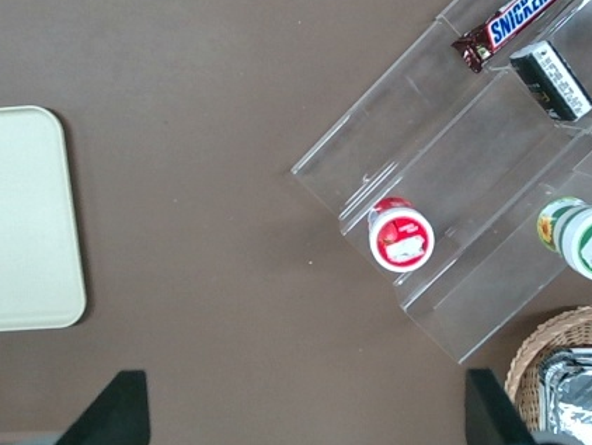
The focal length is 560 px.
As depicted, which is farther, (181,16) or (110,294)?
(110,294)

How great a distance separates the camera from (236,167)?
631 mm

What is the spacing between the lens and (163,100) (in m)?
0.621

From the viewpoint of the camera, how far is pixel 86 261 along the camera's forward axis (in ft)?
2.197

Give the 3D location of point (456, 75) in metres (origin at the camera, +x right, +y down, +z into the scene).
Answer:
(0.174, -0.160, 0.582)

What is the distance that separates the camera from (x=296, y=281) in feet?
2.141

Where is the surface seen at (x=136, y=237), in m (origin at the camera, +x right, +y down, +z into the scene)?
(-0.181, 0.017, 0.659)

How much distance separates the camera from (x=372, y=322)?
656mm

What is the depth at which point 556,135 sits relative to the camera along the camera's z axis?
1.915 feet

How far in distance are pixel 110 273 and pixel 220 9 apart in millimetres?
325

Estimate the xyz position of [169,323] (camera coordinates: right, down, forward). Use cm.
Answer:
(-14.7, 11.7, 68.0)

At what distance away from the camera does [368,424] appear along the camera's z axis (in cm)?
68.3

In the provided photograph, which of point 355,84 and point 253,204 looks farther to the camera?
point 253,204

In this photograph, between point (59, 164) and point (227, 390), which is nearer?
point (59, 164)

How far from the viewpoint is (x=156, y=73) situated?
0.616 meters

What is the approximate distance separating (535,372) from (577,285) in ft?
0.367

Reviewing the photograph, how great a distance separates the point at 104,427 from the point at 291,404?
1.940 feet

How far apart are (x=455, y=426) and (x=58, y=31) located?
63.6 cm

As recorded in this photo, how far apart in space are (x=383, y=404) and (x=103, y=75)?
0.496m

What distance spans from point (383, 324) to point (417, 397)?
0.099 meters

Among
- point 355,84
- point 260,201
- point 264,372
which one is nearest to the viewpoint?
point 355,84

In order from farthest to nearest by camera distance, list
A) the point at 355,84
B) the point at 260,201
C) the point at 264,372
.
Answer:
1. the point at 264,372
2. the point at 260,201
3. the point at 355,84

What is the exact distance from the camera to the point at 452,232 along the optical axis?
61.1cm
